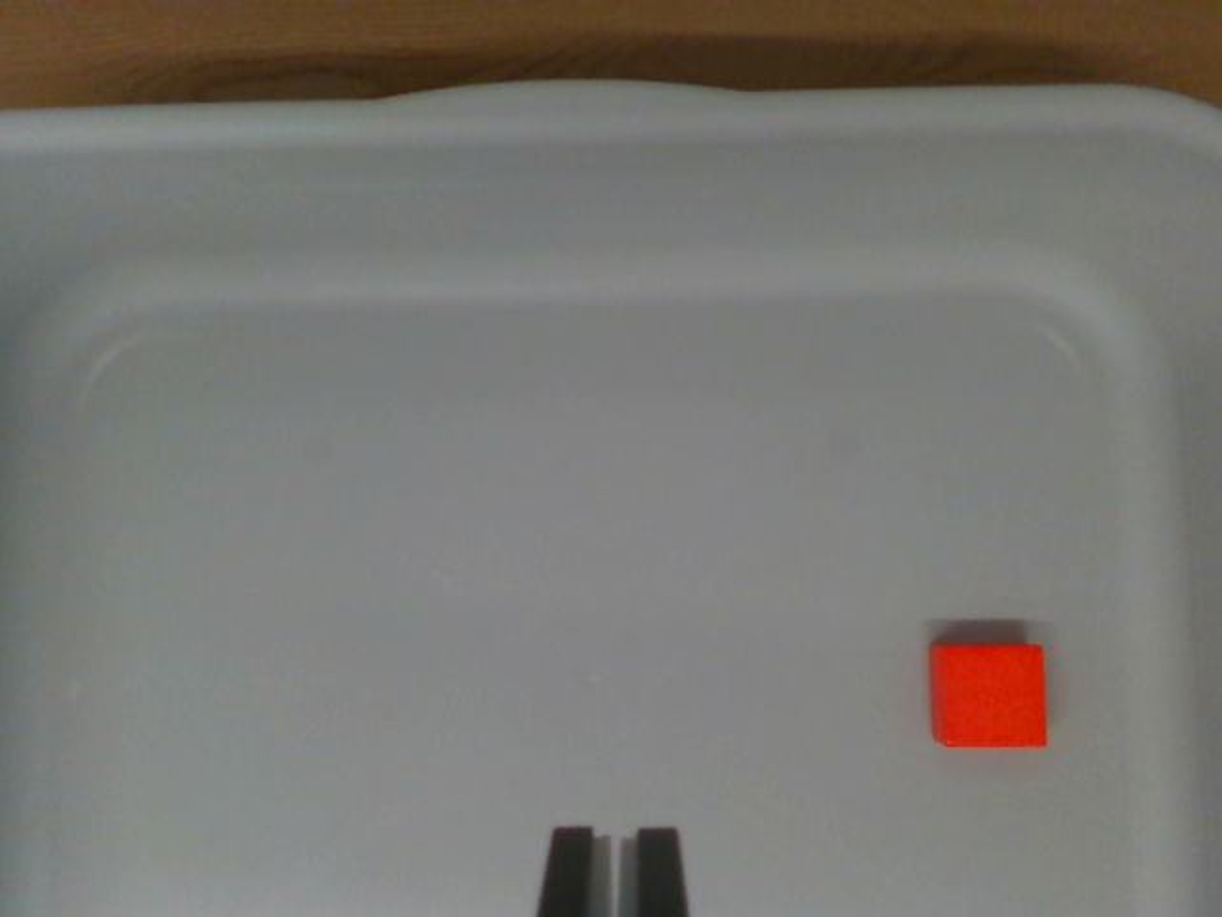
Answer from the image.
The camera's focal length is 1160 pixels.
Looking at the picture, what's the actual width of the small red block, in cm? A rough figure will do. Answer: 5 cm
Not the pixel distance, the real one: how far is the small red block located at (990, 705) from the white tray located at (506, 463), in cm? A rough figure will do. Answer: 24 cm
